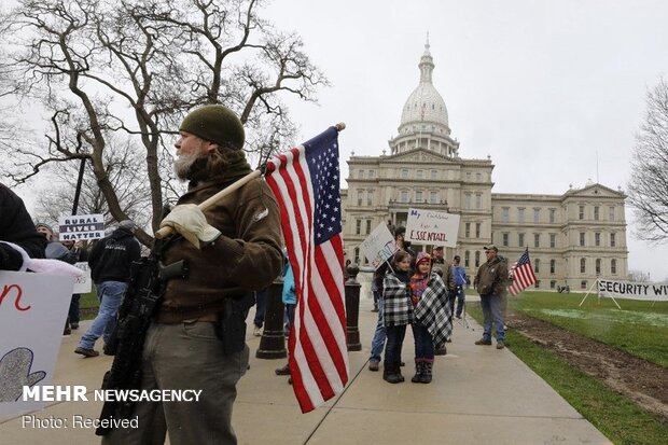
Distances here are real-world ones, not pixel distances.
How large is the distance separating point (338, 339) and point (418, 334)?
331 centimetres

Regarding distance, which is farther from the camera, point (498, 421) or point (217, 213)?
point (498, 421)

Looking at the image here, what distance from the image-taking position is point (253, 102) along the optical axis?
768 inches

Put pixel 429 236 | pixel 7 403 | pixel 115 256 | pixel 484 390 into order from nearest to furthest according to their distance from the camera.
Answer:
pixel 7 403
pixel 484 390
pixel 115 256
pixel 429 236

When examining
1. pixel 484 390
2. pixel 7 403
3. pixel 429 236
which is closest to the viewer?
pixel 7 403

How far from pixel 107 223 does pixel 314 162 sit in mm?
43443

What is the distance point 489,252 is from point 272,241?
8.51m

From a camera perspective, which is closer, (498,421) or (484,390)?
(498,421)

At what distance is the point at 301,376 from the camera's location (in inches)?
110

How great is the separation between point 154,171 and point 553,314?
54.5ft

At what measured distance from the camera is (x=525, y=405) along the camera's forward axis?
4.99 m

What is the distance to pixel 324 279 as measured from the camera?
316cm

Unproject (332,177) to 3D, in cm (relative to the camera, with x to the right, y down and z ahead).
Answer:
(-1, -34, 346)

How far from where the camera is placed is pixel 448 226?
10445 millimetres

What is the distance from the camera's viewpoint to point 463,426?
4.26m

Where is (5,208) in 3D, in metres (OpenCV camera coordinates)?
(-1.73, -0.07, 2.44)

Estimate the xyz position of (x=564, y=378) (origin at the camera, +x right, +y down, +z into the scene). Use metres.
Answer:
(3.26, 2.21, 6.56)

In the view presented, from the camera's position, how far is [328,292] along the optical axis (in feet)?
10.3

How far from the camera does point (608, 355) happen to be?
8.77 m

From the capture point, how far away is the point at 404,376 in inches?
252

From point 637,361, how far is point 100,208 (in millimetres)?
38819

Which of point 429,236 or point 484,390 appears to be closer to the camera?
point 484,390

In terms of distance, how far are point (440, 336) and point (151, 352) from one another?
470cm
